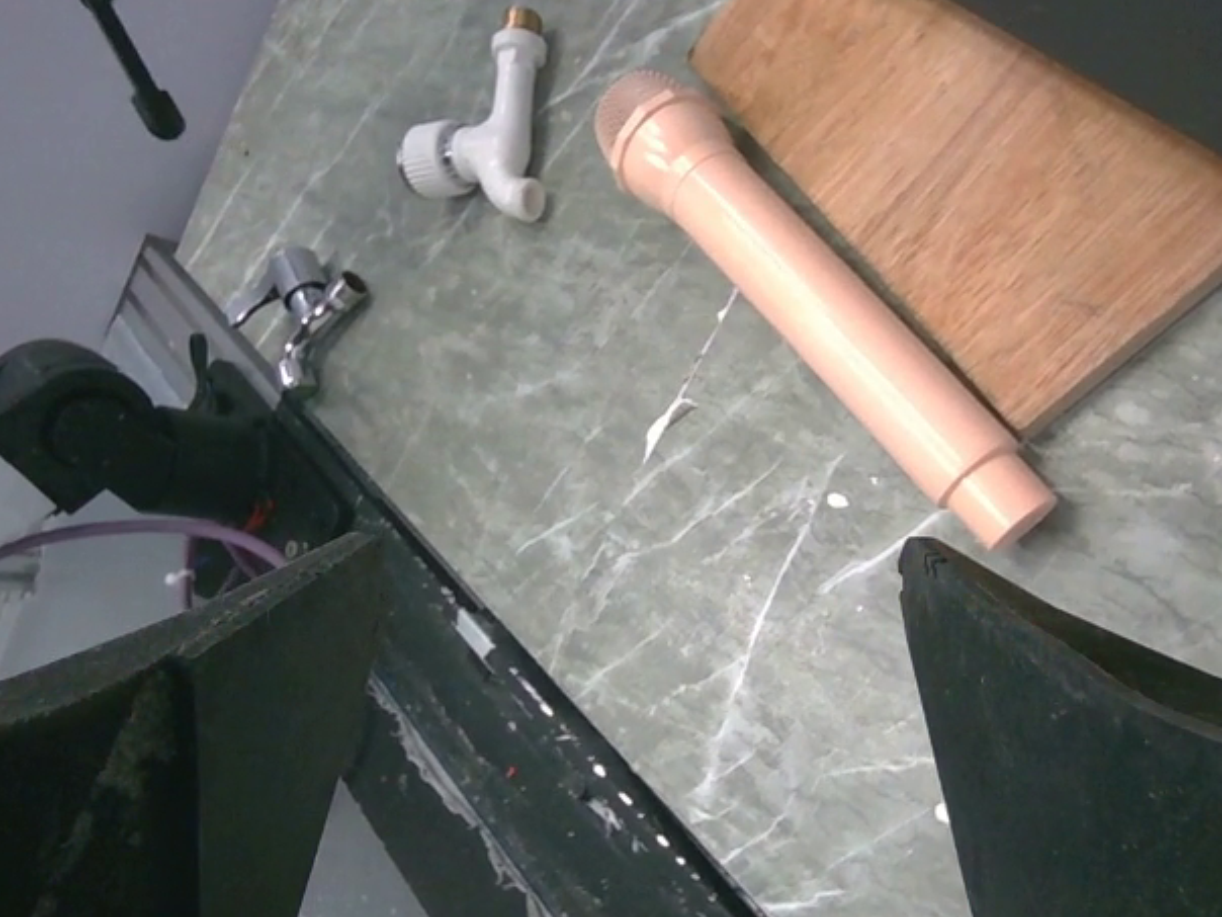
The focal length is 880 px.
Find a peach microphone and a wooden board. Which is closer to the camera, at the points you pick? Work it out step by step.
Peach microphone: at (664, 138), depth ≈ 32.9 cm
Wooden board: at (1044, 223), depth ≈ 27.0 cm
Depths: 27.0 < 32.9
Answer: wooden board
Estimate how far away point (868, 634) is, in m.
0.30
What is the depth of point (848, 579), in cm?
30.4
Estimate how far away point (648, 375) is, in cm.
37.3
